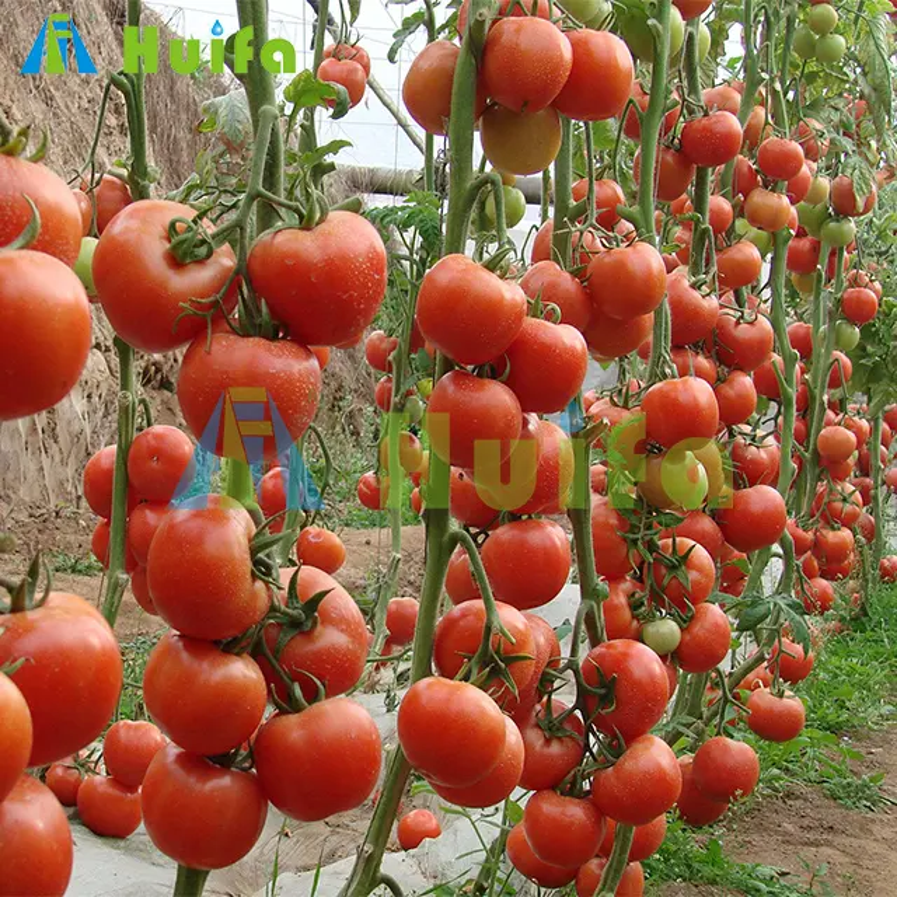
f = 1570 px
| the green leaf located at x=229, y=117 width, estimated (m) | 0.049 |
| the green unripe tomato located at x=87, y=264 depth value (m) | 0.993 |
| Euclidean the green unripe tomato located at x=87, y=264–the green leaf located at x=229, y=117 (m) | 0.361 |
